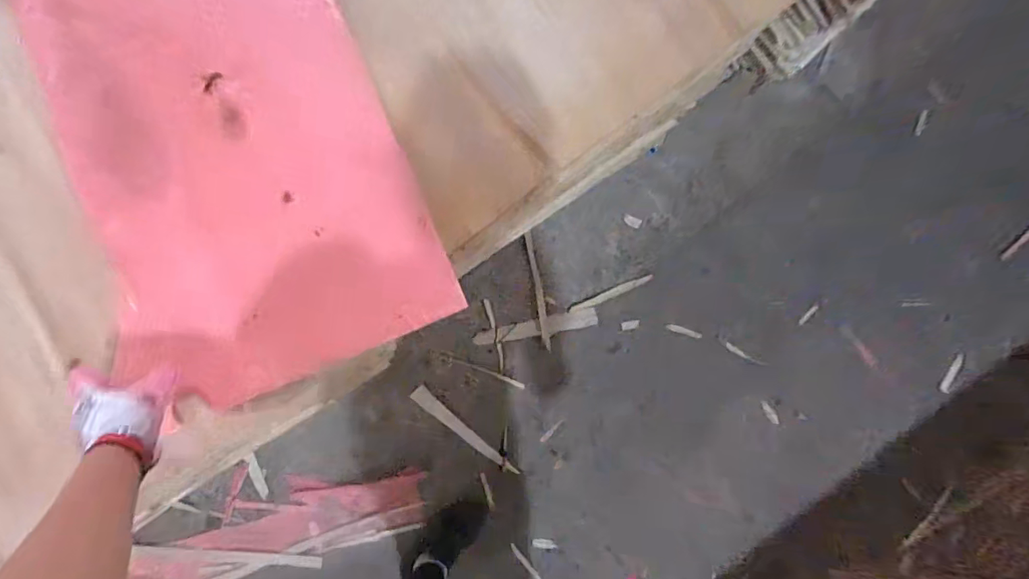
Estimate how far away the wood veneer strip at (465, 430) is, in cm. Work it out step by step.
Edge pixels: (415, 387), (513, 473)
Real size ~ 34.9 cm
Apparent size = sqrt((513 - 415)**2 + (473 - 387)**2) = 130 px
Focal length ~ 500 px
Distance = focal length * real size / apparent size = 500 * 34.9 / 130 = 134.2 cm
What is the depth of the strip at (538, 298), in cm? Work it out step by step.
Edge pixels: (527, 231), (548, 350)
Real size ~ 32.8 cm
Apparent size = sqrt((548 - 527)**2 + (350 - 231)**2) = 121 px
Distance = focal length * real size / apparent size = 500 * 32.8 / 121 = 135.5 cm
